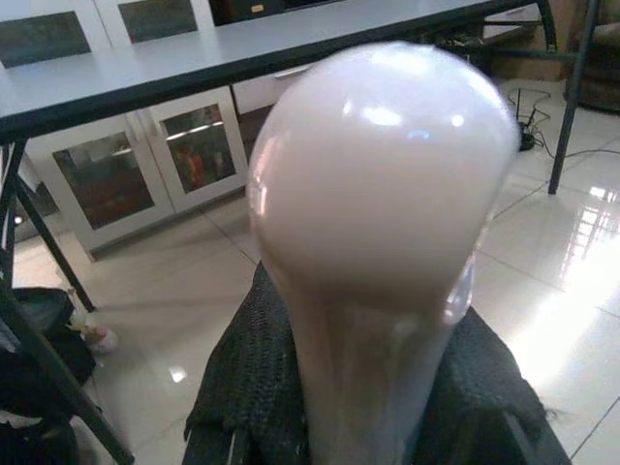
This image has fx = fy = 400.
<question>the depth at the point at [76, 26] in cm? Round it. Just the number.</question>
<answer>109</answer>
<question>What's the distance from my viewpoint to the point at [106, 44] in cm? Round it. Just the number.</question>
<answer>115</answer>
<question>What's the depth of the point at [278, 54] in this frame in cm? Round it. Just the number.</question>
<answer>57</answer>
